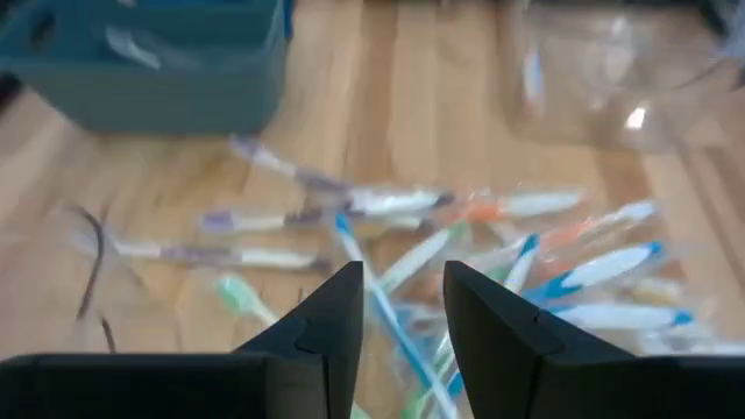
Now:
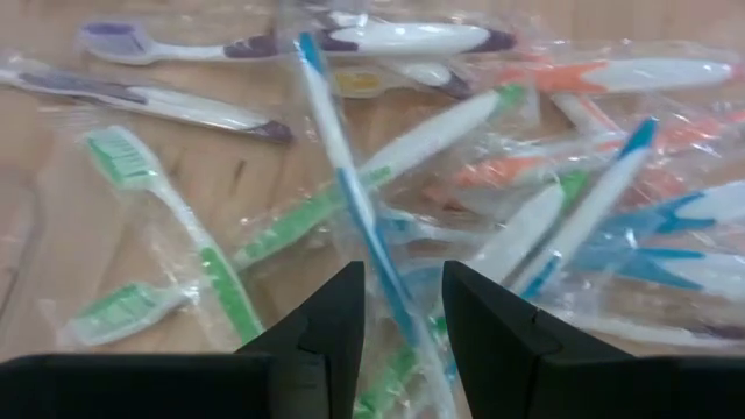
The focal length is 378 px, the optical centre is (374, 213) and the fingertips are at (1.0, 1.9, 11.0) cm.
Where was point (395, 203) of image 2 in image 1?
[402, 300]
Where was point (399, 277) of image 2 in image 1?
[413, 343]
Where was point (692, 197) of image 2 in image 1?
[567, 274]
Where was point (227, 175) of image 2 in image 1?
[295, 296]
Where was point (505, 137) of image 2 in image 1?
[457, 254]
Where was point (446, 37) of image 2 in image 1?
[414, 202]
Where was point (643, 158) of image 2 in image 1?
[533, 256]
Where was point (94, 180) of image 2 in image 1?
[218, 311]
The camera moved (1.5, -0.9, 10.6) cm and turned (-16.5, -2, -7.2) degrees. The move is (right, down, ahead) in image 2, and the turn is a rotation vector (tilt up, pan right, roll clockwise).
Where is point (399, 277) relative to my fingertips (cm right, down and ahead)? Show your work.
Match in image 1: (413, 343)
Lens distortion: small
With the camera's turn undone = (413, 343) rotated by (16.5, 2, 7.2) degrees = (415, 234)
Shift in y = 234 − 277 = -43 px
Pixels from centre = 234 − 213 = 21 px
Depth = (focal length × move down − pixels from centre × move ahead) ÷ shift = (378 × (-0.9) − 21 × 10.6) ÷ (-43) = (-340.2 − 222.6) ÷ (-43) = -562.8 ÷ (-43) = 13.1 cm
Right of the camera = (x − centre x) × depth ÷ focal length = (399 − 374) × 13.1 ÷ 378 = 0.9 cm
Down from the camera = (y − centre y) × depth ÷ focal length = (277 − 213) × 13.1 ÷ 378 = 2.2 cm
From the fingertips = (right, down, depth) − fingertips = (0.9, 2.2, 13.1) − (1.0, 1.9, 11.0) = (-0.1, 0.3, 2.1) cm
Between the fingers? no
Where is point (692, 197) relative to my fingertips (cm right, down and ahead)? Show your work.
Match in image 1: (567, 274)
Lens distortion: small
With the camera's turn undone = (567, 274) rotated by (16.5, 2, 7.2) degrees = (579, 190)
Shift in x = 579 − 692 = -113 px
Pixels from centre = 579 − 374 = 205 px
Depth = (focal length × move right − pixels from centre × move ahead) ÷ shift = (378 × 1.5 − 205 × 10.6) ÷ (-113) = (567 − 2173) ÷ (-113) = -1606 ÷ (-113) = 14.2 cm
Right of the camera ≈ 12.1 cm
Down from the camera ≈ -0.6 cm
From the fingertips = (right, down, depth) − fingertips = (12.1, -0.6, 14.2) − (1.0, 1.9, 11.0) = (11.1, -2.5, 3.2) cm
Between the fingers? no
